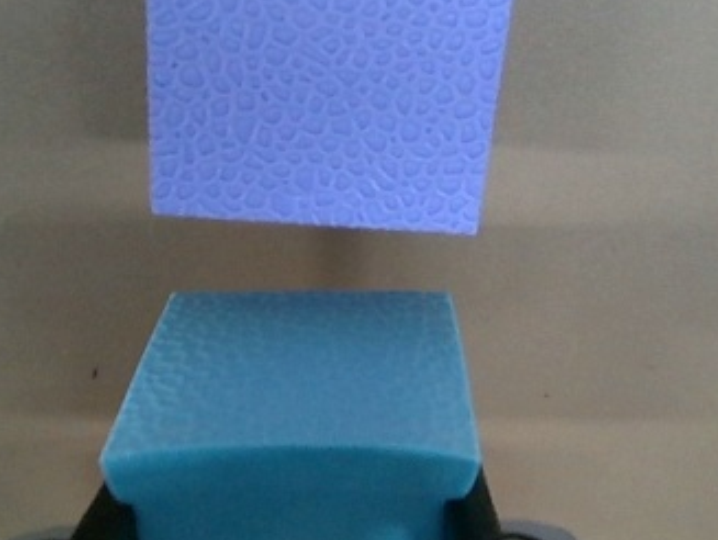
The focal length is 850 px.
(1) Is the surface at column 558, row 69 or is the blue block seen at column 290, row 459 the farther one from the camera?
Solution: surface at column 558, row 69
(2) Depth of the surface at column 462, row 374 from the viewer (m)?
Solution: 0.154
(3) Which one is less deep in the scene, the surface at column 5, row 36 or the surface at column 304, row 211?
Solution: surface at column 304, row 211
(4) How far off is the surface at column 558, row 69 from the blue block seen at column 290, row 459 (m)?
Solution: 0.115
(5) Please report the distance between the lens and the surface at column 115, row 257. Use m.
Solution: 0.226
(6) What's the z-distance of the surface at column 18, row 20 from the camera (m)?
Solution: 0.193
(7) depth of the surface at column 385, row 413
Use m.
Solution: 0.143
